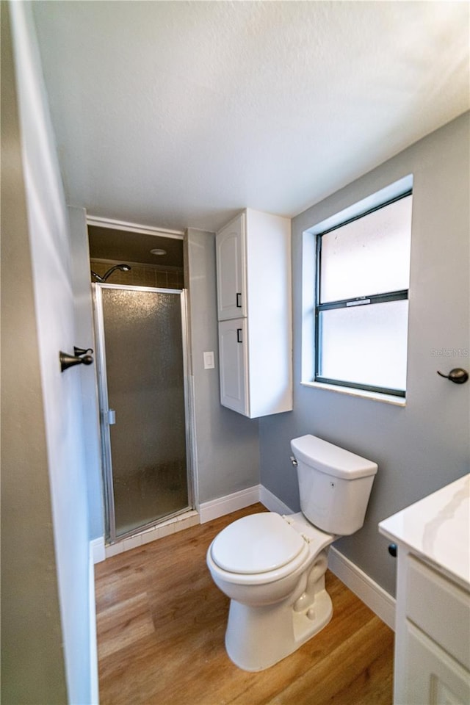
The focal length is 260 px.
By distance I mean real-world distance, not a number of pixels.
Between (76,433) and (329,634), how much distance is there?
1.47 m

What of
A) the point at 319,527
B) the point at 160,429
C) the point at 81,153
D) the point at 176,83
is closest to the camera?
the point at 176,83

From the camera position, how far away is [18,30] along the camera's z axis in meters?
0.46

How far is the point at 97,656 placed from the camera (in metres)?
1.14

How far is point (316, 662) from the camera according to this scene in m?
1.10

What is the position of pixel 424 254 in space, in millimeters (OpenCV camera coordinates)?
(763, -395, 1061)

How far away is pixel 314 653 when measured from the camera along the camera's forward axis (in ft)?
3.73

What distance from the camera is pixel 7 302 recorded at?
1.38ft

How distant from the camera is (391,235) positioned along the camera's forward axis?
128 cm

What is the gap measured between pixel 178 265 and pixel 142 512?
2133 millimetres

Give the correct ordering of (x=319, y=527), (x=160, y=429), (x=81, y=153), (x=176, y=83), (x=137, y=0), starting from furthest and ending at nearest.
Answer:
1. (x=160, y=429)
2. (x=319, y=527)
3. (x=81, y=153)
4. (x=176, y=83)
5. (x=137, y=0)

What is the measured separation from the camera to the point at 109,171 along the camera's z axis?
3.94 ft

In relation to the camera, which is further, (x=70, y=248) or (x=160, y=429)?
(x=160, y=429)

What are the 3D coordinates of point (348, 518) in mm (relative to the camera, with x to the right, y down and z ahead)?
(532, 780, 1232)

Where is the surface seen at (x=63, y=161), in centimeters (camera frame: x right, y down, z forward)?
(-73, -82, 112)

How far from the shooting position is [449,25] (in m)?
0.68

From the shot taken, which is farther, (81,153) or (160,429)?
(160,429)

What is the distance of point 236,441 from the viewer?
2072 millimetres

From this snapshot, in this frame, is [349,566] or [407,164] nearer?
[407,164]

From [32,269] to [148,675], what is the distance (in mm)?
1595

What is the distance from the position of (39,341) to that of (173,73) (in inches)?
34.8

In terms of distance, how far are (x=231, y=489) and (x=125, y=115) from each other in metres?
2.25

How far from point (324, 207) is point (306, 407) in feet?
3.93
